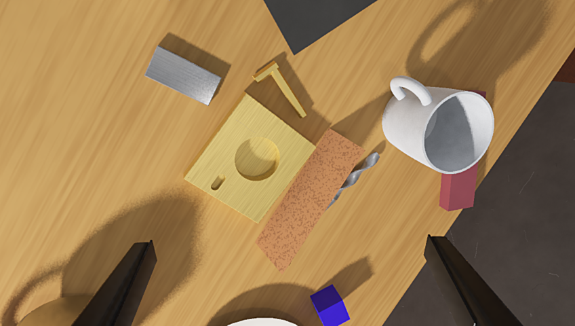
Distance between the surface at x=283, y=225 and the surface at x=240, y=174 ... 7.1 cm
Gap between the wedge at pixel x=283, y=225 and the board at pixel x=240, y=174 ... 0.7 cm
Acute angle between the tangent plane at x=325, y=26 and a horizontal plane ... 0°
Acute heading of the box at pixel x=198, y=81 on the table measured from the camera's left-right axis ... 28°
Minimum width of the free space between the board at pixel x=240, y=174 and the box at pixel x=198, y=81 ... 1.9 cm
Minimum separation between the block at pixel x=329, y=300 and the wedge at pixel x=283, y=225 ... 8.4 cm
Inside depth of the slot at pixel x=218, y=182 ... 0.7 cm
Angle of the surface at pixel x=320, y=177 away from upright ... 24°
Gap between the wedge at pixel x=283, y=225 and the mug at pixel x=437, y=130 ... 4.1 cm
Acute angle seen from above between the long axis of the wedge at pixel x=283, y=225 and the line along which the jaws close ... 55°
